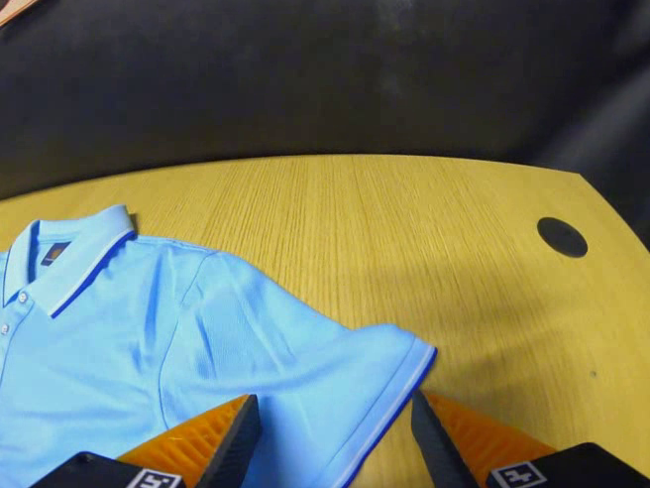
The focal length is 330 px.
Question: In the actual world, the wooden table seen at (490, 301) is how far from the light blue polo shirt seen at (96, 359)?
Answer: 0.248 m.

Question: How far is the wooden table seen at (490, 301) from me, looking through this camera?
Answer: 0.176 m.

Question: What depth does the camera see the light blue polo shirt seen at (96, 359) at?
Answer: 0.143 m.

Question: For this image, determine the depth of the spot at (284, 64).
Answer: 0.244 m.

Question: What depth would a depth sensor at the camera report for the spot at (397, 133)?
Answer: 0.306 m.

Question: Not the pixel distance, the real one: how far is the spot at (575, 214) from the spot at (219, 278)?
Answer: 0.329 m.

